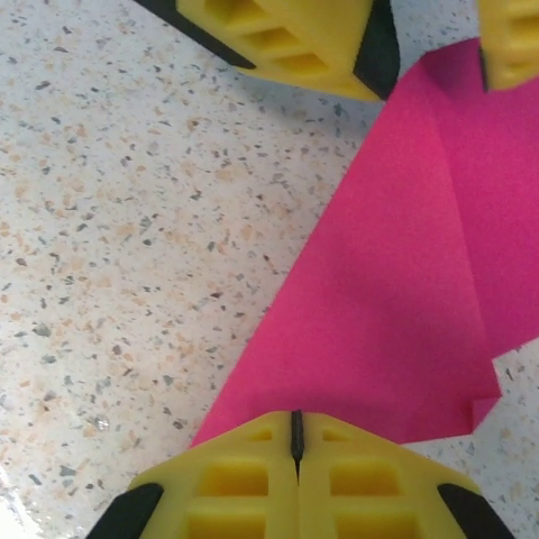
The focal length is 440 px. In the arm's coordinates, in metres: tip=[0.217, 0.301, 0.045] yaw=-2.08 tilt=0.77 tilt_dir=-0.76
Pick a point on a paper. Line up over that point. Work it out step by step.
Paper: pixel (486, 218)
Where the gripper would land: (269, 427)
Gap right in the image ≈ 0.069 m
Gap up in the image ≈ 0.065 m
Image right, in the arm's axes = (cos(yaw), sin(yaw)) = (cos(-2.08), sin(-2.08)) = (-0.487, -0.873)
Image up, in the arm's axes = (-sin(yaw), cos(yaw)) = (0.873, -0.487)
Move = gap right × image right + gap up × image up = 0.069 × (-0.487, -0.873) + 0.065 × (0.873, -0.487) = (0.023, -0.092) m
New position = tip + move = (0.217, 0.301) + (0.023, -0.092) = (0.240, 0.209) m
Length of the move = √(0.023² + (-0.092)²) = 0.095 m
Already lined up (within 0.02 m)? 0.095 ≥ 0.02, so no
